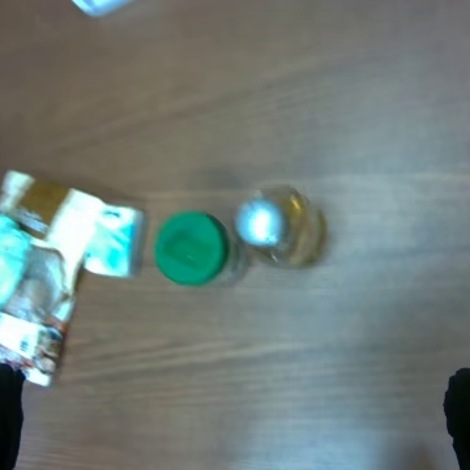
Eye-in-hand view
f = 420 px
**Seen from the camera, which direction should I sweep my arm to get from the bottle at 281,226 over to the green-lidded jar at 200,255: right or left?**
left

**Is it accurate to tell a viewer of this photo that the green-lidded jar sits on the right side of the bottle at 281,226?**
no

